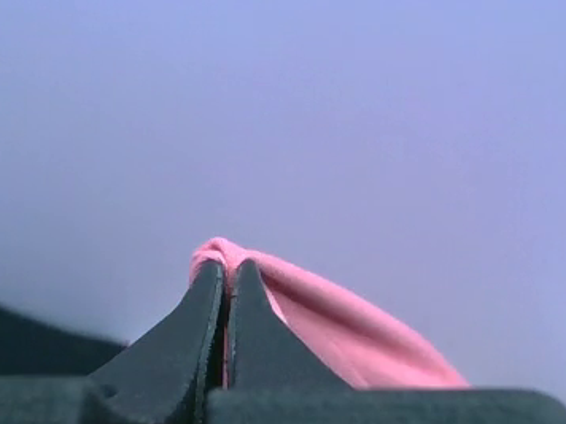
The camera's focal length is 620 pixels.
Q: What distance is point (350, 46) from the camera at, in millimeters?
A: 596
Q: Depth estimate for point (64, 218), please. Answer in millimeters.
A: 732
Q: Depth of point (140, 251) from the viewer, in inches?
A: 29.8
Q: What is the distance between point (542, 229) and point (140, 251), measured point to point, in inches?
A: 18.5
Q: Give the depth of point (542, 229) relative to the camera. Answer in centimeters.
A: 71.3
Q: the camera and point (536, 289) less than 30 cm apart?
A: No
